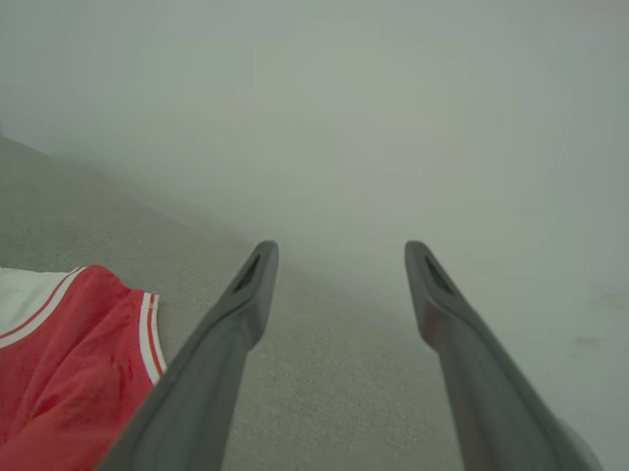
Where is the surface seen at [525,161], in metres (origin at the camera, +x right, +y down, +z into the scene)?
(0.293, -0.103, 0.420)

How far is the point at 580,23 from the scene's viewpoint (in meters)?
0.341

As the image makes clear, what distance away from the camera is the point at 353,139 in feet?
1.633

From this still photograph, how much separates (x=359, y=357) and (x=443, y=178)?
0.947 feet

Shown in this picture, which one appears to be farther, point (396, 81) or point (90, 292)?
point (396, 81)

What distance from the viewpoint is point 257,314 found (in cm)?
8.6

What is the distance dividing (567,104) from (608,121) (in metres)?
0.055

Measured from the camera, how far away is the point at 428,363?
1.281 ft

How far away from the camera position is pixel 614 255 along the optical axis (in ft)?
1.389

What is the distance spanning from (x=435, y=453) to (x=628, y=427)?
542 mm

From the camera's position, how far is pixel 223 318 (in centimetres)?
8.0

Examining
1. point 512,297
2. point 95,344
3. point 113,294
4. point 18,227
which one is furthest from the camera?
point 512,297

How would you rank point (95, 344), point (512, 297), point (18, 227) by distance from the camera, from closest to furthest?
1. point (95, 344)
2. point (18, 227)
3. point (512, 297)

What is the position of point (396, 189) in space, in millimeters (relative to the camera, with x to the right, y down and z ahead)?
(132, -75, 506)

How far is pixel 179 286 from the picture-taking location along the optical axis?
0.374 m

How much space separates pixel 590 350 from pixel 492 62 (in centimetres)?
49.0

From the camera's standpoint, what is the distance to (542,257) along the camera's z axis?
0.464 m

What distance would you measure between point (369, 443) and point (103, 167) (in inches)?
30.71

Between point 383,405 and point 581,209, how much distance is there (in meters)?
0.382

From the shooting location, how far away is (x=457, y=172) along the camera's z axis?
460 mm

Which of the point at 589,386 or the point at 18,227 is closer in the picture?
the point at 18,227

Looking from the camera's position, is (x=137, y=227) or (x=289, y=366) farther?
(x=137, y=227)

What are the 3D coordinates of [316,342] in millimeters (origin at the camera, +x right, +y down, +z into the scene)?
(2, 121, 364)
